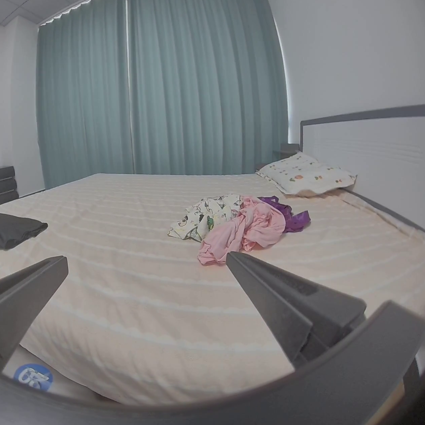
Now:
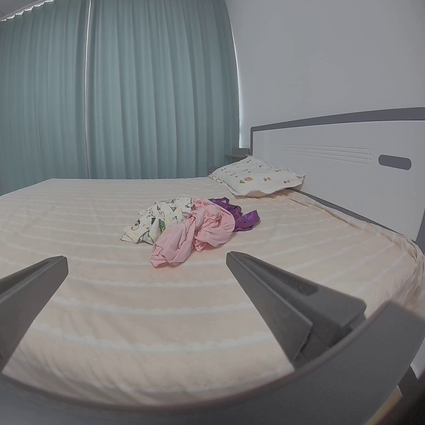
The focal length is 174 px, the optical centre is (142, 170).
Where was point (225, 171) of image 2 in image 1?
[274, 168]
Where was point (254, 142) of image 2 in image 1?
[304, 137]
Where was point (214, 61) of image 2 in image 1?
[258, 51]
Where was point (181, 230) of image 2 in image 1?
[230, 228]
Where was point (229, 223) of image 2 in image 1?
[279, 224]
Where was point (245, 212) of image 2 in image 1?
[295, 212]
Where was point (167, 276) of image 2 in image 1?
[214, 274]
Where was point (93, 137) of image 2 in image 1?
[138, 133]
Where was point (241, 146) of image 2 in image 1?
[290, 141]
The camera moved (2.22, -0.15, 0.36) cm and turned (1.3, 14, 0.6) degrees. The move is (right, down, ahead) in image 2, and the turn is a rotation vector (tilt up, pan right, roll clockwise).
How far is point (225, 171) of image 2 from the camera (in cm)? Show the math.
Same point in image 1: (274, 168)
Lens distortion: too large to triangulate
Depth ≈ 130.6 cm
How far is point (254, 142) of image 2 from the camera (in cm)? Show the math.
Same point in image 1: (304, 137)
Lens distortion: too large to triangulate
Depth ≈ 138.4 cm
